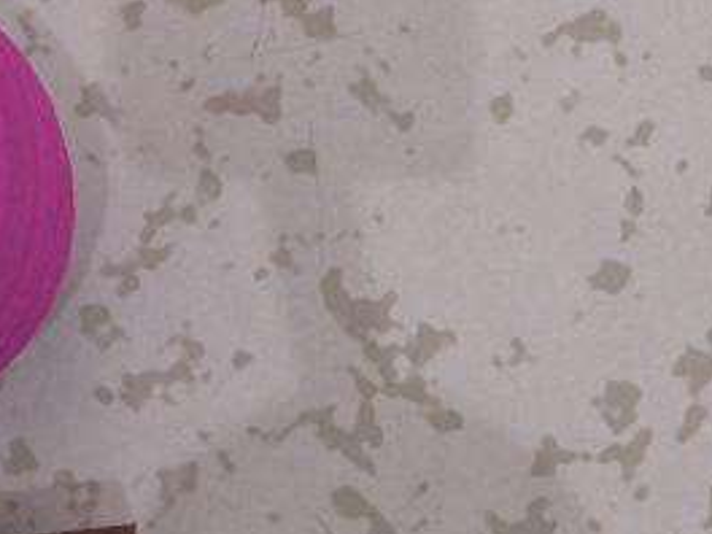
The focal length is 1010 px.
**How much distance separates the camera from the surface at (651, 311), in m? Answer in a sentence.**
The z-distance from the camera to the surface at (651, 311) is 0.169 metres.

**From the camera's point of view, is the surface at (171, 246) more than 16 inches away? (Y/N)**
N

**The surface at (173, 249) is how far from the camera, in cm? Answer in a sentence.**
Measured from the camera, the surface at (173, 249) is 17.2 centimetres away.

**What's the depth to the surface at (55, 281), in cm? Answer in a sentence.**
The camera sees the surface at (55, 281) at a depth of 14.2 centimetres.

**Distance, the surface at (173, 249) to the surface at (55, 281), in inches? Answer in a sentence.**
The direct distance between the surface at (173, 249) and the surface at (55, 281) works out to 1.3 inches.

